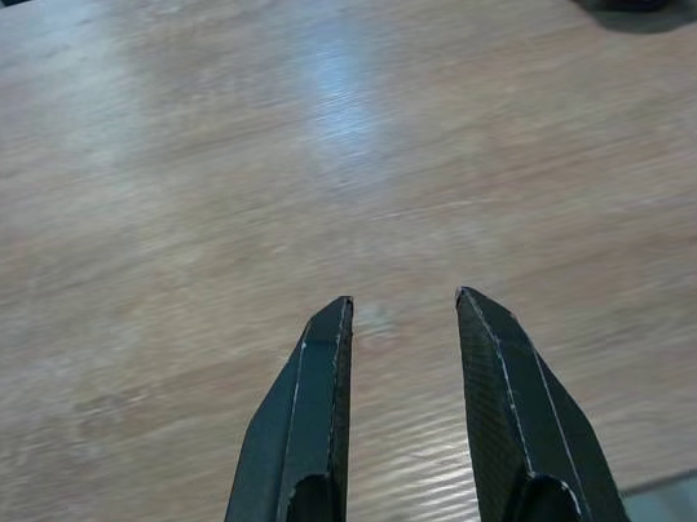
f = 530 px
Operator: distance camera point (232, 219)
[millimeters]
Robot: About 251 mm.
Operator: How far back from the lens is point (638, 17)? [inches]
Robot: About 11.3 in.
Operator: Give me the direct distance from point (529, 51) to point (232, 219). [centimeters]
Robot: About 18.7 cm.
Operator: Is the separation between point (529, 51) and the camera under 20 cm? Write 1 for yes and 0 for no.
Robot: 0
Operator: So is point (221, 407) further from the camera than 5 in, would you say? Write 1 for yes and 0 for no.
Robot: 1
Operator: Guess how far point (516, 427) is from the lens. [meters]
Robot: About 0.070 m.
